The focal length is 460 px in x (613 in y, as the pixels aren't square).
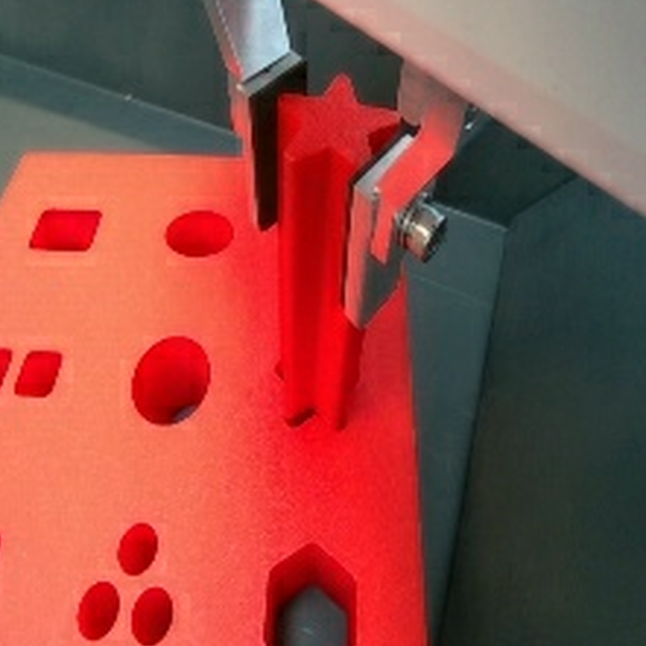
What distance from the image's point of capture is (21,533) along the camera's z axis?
0.170 m

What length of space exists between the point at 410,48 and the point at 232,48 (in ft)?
0.220

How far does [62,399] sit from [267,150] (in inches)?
5.19

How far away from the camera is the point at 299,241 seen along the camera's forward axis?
0.139 meters

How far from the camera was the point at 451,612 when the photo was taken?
0.666 feet

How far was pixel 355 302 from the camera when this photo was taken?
0.435 ft

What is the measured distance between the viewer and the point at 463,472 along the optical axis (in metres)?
0.241

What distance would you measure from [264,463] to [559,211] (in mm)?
212

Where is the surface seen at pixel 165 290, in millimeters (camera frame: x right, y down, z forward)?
(-80, -12, 226)

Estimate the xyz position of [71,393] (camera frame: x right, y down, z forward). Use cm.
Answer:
(-11.3, 2.4, 19.9)

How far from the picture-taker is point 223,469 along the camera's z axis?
0.609 feet

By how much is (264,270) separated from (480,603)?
5.99 inches

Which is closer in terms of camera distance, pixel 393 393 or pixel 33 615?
pixel 33 615

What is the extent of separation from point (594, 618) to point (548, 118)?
0.146 metres

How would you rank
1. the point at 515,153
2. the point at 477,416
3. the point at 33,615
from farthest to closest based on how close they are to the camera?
the point at 515,153 → the point at 477,416 → the point at 33,615

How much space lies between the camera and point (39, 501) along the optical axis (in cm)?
17.6

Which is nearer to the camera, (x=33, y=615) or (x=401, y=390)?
(x=33, y=615)

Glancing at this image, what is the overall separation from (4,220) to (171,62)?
0.165 m

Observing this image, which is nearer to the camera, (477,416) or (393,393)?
(393,393)

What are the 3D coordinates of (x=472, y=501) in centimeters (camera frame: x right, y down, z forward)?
(7.3, 6.6, 22.6)

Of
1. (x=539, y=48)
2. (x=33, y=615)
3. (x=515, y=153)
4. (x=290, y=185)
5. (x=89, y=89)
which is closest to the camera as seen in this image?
(x=539, y=48)

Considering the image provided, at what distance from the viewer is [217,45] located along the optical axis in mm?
334

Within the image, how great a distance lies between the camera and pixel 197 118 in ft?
1.209
